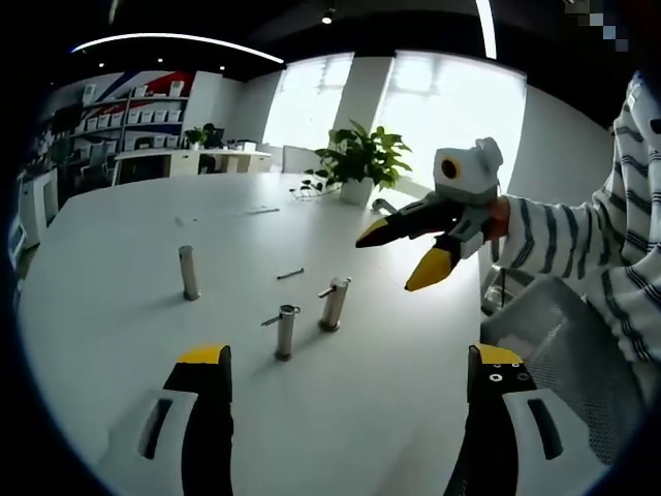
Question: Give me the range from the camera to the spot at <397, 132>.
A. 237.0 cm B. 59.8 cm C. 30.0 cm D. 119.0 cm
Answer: A

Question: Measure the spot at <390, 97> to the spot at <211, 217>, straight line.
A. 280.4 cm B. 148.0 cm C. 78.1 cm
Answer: A

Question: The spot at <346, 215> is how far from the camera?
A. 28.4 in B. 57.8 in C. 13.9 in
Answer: A

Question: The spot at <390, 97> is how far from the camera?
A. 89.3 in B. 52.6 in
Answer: A

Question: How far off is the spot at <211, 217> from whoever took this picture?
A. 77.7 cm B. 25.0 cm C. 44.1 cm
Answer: C

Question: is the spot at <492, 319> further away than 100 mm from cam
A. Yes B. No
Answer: A

